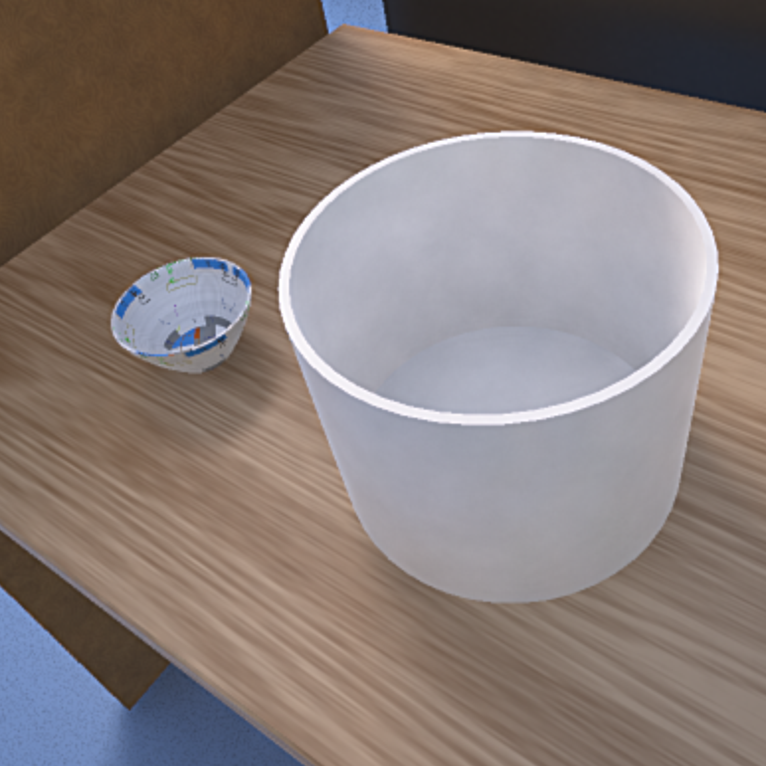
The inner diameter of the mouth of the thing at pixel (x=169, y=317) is 9.4 cm.
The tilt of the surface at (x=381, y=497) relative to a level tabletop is 89 degrees.
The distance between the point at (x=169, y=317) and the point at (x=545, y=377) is 27.8 cm.
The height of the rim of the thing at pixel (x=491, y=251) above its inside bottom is 15.2 cm.
